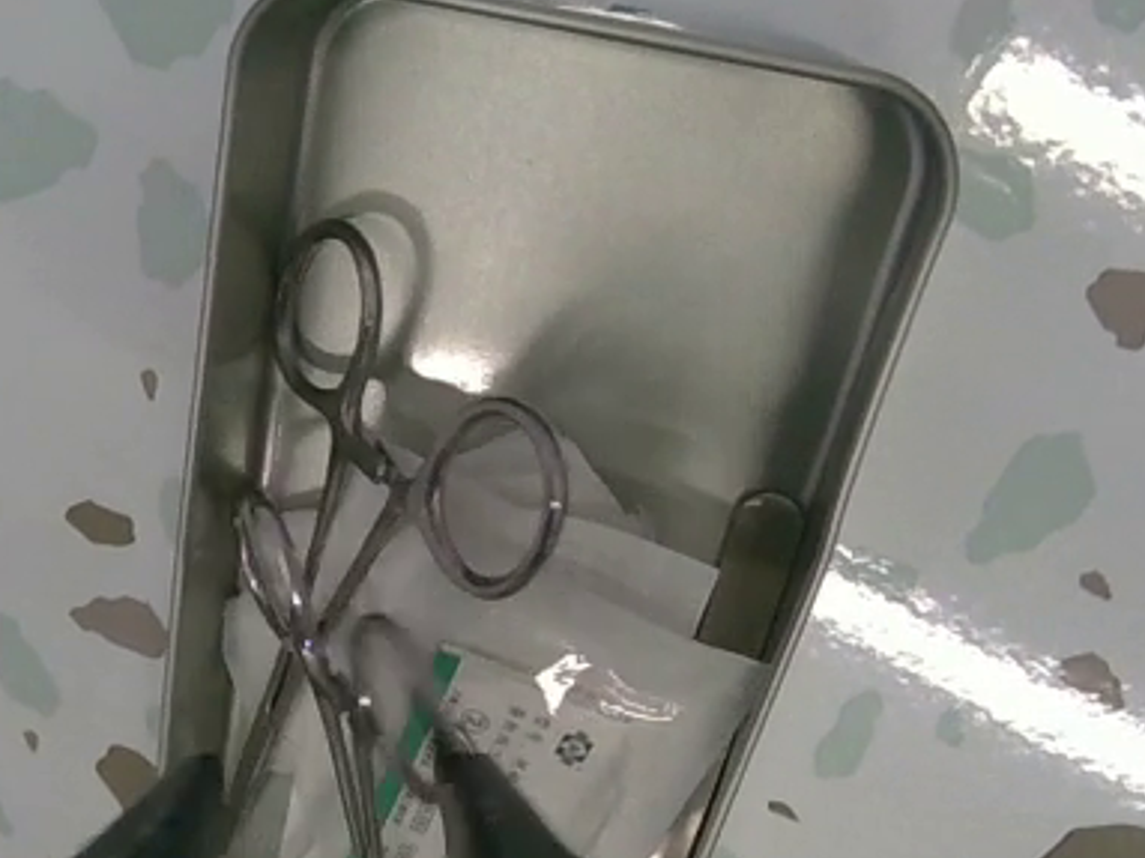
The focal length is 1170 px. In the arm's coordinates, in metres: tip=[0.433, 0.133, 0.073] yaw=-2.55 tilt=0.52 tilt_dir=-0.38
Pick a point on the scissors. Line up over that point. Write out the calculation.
Scissors: pixel (282, 581)
Where the gripper would land: (418, 650)
Offset right in the picture ≈ -0.026 m
Offset up in the picture ≈ 0.004 m
Picture right, in the arm's axes = (cos(yaw), sin(yaw)) = (cos(-2.55), sin(-2.55)) = (-0.830, -0.558)
Picture up, in the arm's axes = (-sin(yaw), cos(yaw)) = (0.558, -0.830)
Move = offset right * picture right + offset up * picture up = -0.026 * (-0.830, -0.558) + 0.004 * (0.558, -0.830) = (0.024, 0.011) m
Target = tip + move = (0.433, 0.133) + (0.024, 0.011) = (0.457, 0.144) m
Length of the move = sqrt(0.024^2 + 0.011^2) = 0.026 m
Already lined up (within 0.02 m)? 0.026 >= 0.02, so no
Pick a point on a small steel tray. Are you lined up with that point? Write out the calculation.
Small steel tray: pixel (674, 237)
Where the gripper would land: (418, 650)
Offset right in the picture ≈ 0.031 m
Offset up in the picture ≈ 0.060 m
Picture right, in the arm's axes = (cos(yaw), sin(yaw)) = (cos(-2.55), sin(-2.55)) = (-0.830, -0.558)
Picture up, in the arm's axes = (-sin(yaw), cos(yaw)) = (0.558, -0.830)
Move = offset right * picture right + offset up * picture up = 0.031 * (-0.830, -0.558) + 0.060 * (0.558, -0.830) = (0.008, -0.067) m
Target = tip + move = (0.433, 0.133) + (0.008, -0.067) = (0.441, 0.066) m
Length of the move = sqrt(0.008^2 + (-0.067)^2) = 0.067 m
Lined up (within 0.02 m)? 0.067 >= 0.02, so no
